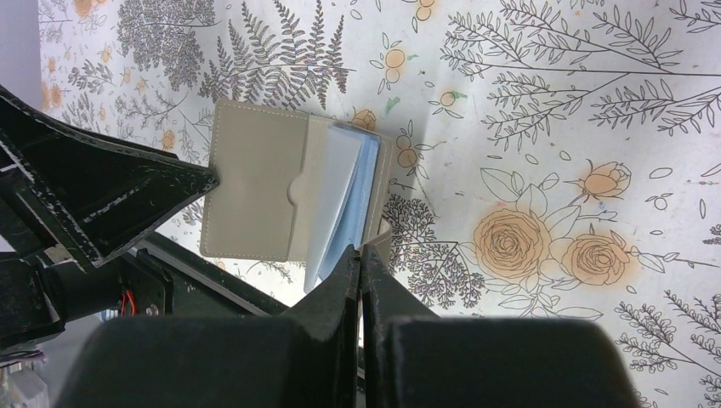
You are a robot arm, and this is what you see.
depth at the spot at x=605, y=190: 0.176 m
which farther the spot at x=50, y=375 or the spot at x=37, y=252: The spot at x=50, y=375
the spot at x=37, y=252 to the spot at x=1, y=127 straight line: 0.061 m
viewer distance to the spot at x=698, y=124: 0.156 m
